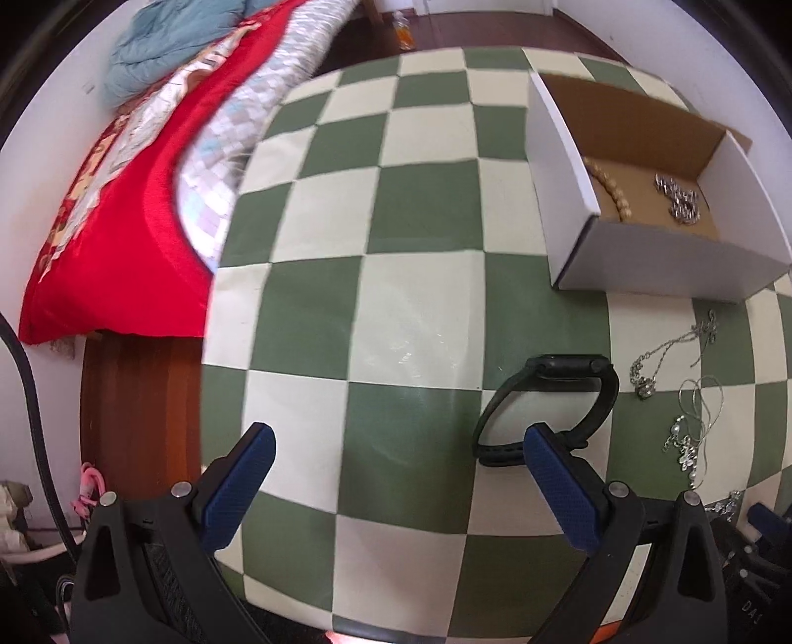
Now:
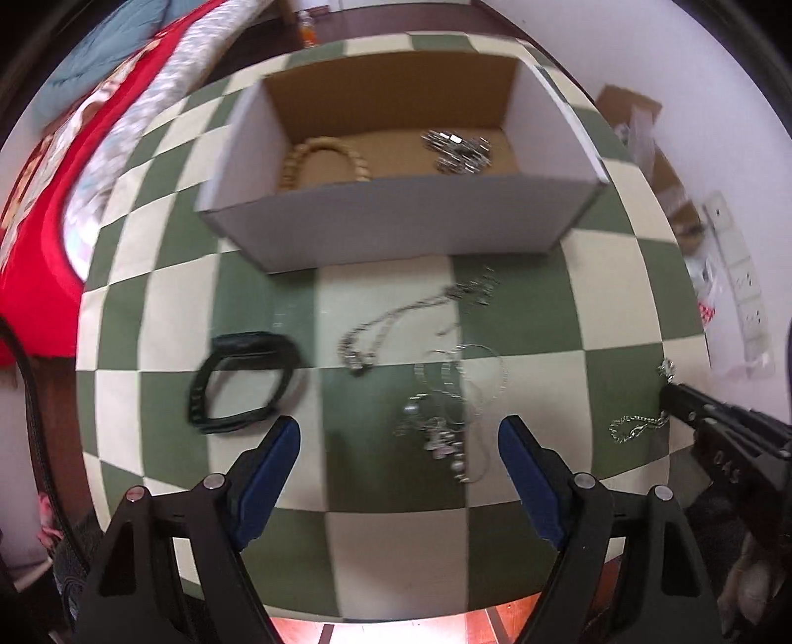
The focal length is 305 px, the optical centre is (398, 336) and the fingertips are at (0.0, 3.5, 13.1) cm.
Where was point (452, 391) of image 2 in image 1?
[696, 414]
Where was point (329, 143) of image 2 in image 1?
[589, 164]
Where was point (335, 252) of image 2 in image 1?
[627, 281]
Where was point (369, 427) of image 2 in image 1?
[647, 446]
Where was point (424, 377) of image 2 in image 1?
[682, 402]
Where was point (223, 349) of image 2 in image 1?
[554, 370]
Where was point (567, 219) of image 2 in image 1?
[764, 285]
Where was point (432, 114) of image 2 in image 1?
[653, 156]
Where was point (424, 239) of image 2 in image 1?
[685, 283]
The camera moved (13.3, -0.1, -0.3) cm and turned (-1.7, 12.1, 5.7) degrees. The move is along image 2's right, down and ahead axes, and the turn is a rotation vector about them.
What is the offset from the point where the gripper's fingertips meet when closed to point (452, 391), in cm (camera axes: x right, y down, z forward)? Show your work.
Same point in image 1: (696, 414)
Lens distortion: too large to triangulate
Estimated depth ≈ 15.5 cm
Right of the camera = (x - centre x) × depth / focal length = (452 - 398) × 15.5 / 305 = 2.7 cm
Down from the camera = (y - centre y) × depth / focal length = (391 - 336) × 15.5 / 305 = 2.8 cm
Offset = (right, down, depth) - fingertips = (2.7, 2.8, 15.5) - (0.0, 3.5, 13.1) = (2.7, -0.7, 2.4) cm
Between the fingers? no
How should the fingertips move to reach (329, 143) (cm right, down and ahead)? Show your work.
Same point in image 1: (589, 164)
Lens distortion: too large to triangulate
Estimated depth ≈ 18.8 cm
Right of the camera ≈ -5.1 cm
Down from the camera ≈ -14.2 cm
Offset = (right, down, depth) - fingertips = (-5.1, -14.2, 18.8) - (0.0, 3.5, 13.1) = (-5.1, -17.7, 5.7) cm
Between the fingers? no
